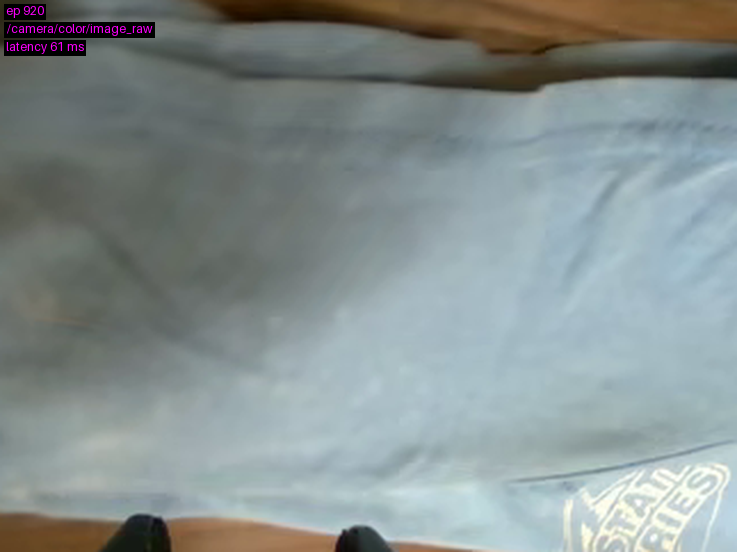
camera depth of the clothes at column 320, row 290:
0.190 m
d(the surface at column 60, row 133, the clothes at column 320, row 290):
0.074 m
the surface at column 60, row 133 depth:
0.155 m
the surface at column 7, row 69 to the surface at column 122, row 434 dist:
0.104 m
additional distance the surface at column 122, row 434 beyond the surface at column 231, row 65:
0.042 m
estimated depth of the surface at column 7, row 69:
0.144 m
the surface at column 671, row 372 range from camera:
0.226 m
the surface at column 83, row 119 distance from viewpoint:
0.154 m
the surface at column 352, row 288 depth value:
0.191 m
